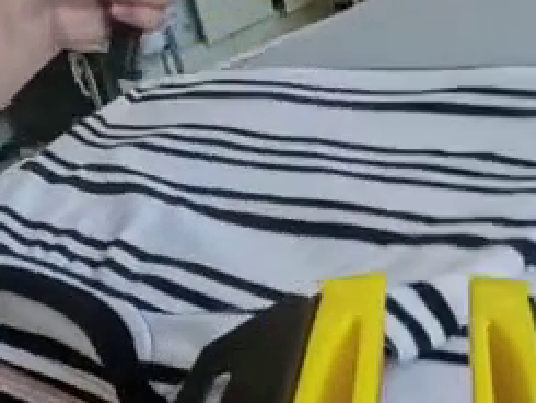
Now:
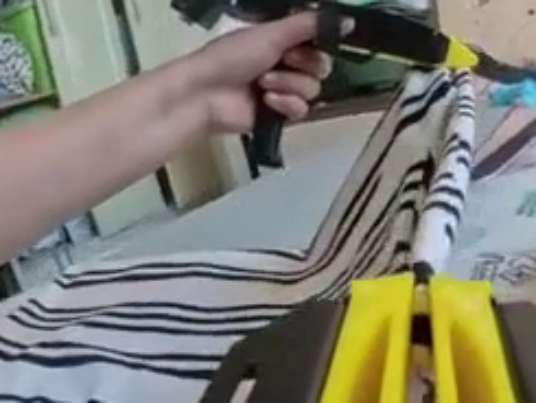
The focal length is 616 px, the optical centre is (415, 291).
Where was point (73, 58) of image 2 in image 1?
out of view
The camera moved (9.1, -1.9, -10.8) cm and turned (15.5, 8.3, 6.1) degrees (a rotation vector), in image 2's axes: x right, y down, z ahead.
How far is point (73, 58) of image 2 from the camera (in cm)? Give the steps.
In image 1: out of view, so can't triangulate
Estimated depth ≈ 249.6 cm
